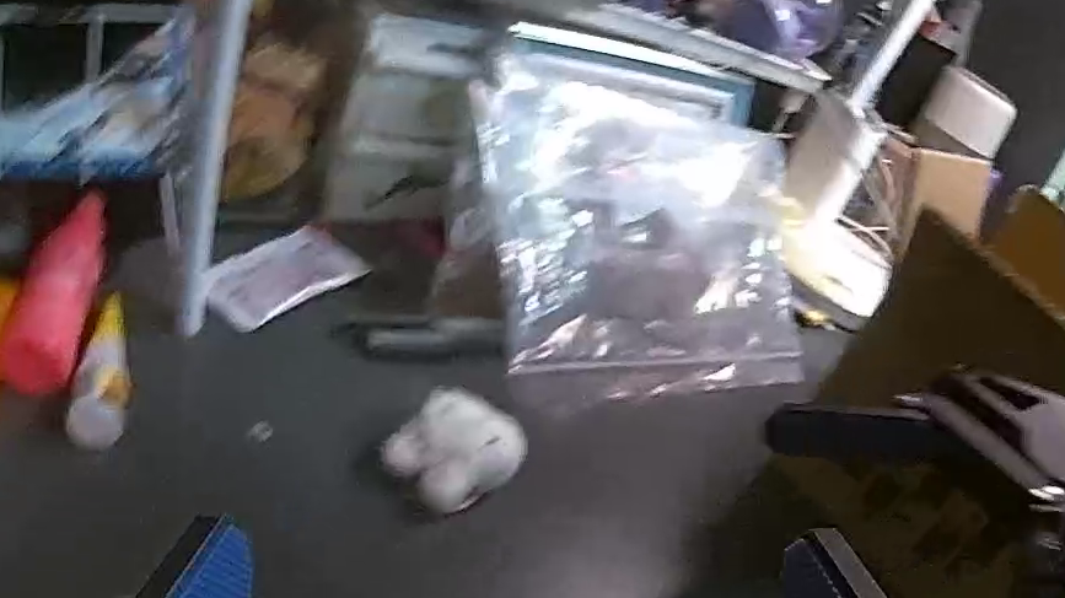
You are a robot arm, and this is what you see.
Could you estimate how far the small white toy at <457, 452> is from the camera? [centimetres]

28.8

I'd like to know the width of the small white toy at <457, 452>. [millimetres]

42

